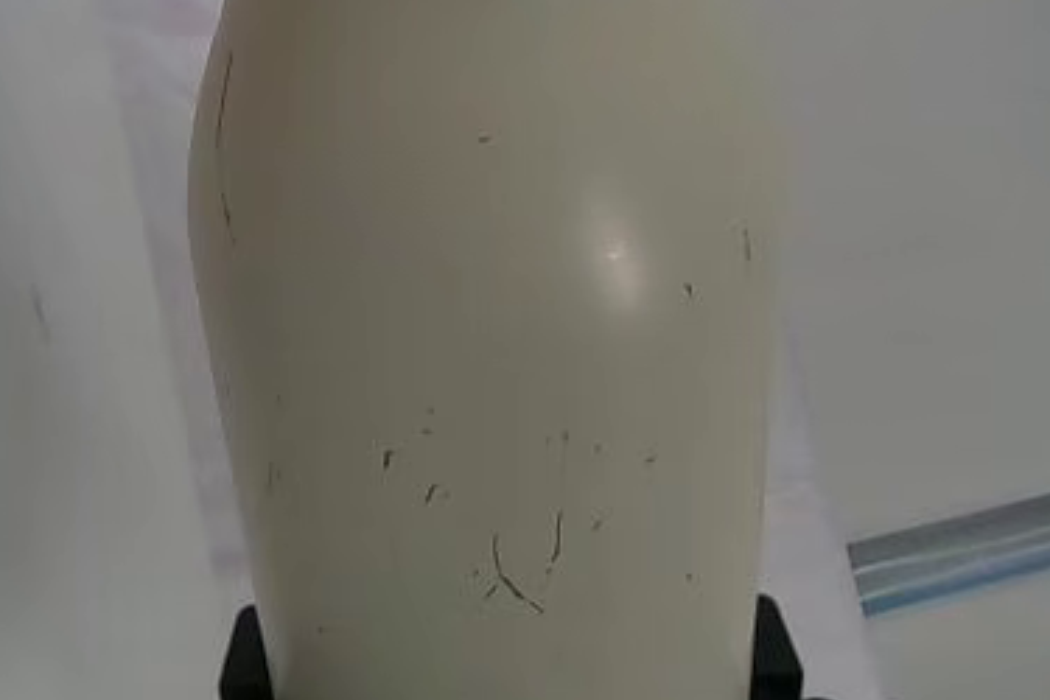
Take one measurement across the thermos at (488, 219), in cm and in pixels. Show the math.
Physical size ≈ 6.7 cm
Endpoints: (191, 219), (774, 219)
Size in pixels = 774 − 191 = 583 px
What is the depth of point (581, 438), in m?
0.121
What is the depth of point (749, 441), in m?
0.135
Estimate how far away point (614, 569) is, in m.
0.131
